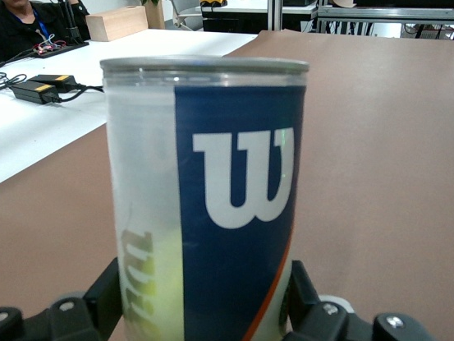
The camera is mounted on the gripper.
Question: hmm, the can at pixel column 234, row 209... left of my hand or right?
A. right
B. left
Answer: A. right

